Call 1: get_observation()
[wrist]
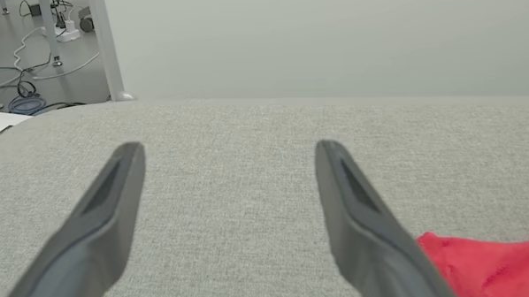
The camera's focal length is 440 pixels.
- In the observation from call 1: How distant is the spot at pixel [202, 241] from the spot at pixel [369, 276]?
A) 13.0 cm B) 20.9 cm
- B
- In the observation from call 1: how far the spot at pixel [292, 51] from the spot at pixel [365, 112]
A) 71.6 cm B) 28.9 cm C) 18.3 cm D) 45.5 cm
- B
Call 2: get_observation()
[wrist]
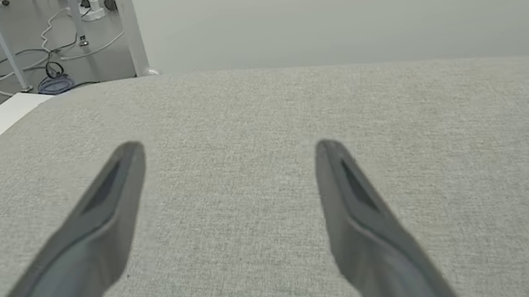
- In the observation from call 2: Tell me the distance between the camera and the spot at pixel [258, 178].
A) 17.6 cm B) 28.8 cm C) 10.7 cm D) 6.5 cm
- B
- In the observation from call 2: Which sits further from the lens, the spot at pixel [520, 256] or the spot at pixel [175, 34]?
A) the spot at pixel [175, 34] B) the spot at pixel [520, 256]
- A
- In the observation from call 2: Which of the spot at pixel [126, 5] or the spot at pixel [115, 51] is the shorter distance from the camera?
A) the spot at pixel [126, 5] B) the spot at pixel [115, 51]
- A
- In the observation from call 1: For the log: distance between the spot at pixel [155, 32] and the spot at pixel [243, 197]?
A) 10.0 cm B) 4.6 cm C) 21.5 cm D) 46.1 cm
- D
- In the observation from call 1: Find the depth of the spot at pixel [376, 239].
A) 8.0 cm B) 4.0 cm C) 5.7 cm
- A
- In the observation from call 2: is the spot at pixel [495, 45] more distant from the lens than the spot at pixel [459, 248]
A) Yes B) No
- A
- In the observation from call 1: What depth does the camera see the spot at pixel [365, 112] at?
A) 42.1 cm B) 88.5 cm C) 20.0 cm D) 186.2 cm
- A
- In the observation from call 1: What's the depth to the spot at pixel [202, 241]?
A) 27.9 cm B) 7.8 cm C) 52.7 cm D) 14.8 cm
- A
